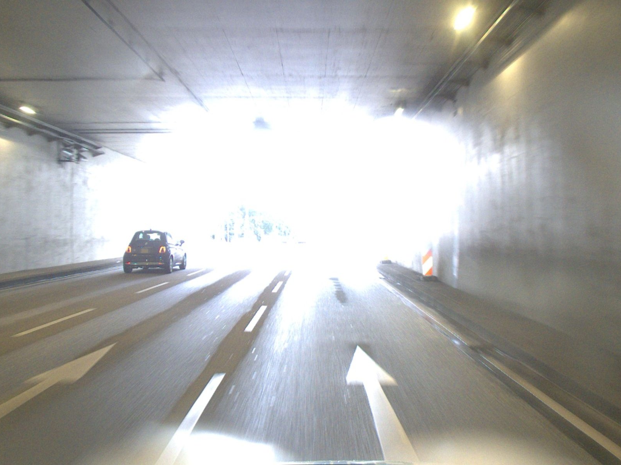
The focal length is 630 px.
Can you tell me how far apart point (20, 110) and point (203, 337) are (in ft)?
41.8

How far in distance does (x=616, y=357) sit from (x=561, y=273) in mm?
2271

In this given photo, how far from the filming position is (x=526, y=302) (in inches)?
392

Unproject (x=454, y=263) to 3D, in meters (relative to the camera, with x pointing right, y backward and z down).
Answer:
(3.58, -15.52, 0.74)

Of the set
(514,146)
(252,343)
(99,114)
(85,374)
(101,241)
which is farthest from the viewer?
(101,241)

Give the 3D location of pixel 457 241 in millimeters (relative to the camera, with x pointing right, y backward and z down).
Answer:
(3599, -15213, 200)

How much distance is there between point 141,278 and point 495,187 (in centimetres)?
1213

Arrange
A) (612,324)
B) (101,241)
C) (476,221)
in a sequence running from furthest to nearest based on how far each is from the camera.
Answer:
1. (101,241)
2. (476,221)
3. (612,324)

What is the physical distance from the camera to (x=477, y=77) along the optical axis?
42.7ft

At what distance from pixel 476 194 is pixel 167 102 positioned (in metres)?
9.86

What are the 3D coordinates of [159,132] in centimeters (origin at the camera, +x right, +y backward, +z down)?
(-573, -2403, -363)

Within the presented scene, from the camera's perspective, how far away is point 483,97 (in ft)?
41.2

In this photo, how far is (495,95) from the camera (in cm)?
1171

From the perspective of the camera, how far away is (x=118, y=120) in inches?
839

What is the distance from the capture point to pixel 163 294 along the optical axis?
1486cm

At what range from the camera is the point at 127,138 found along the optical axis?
25597 mm

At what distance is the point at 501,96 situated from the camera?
37.1 ft

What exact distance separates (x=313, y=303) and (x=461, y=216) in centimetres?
432

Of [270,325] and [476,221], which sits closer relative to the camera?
[270,325]

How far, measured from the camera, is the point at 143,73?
1501 cm

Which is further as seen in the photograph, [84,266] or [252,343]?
[84,266]

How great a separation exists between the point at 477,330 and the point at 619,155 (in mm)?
3393

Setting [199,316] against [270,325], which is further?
[199,316]
